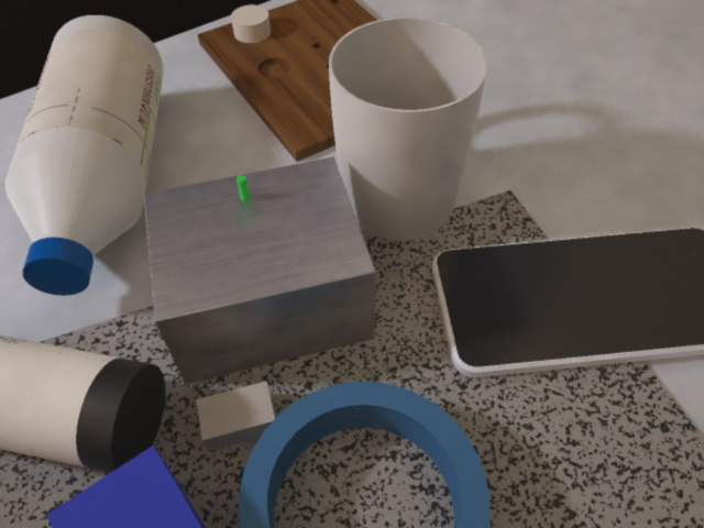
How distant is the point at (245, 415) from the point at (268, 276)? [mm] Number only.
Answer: 63
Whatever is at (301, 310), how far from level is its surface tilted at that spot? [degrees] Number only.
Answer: 90
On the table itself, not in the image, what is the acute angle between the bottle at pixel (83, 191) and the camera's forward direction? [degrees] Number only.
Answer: 4
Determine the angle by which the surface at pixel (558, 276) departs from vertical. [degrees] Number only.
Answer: 90
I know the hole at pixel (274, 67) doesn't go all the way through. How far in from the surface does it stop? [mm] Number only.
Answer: 5
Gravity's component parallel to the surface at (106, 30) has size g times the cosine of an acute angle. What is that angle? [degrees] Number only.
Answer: 72
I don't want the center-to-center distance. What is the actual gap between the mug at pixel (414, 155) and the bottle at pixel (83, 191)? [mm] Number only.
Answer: 107
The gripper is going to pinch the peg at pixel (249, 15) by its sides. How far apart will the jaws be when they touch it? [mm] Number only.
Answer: 27
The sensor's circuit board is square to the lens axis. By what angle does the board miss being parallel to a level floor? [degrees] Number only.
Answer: 38
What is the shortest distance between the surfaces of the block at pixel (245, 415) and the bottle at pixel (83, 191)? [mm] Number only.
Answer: 82
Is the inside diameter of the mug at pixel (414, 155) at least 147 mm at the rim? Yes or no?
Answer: No.
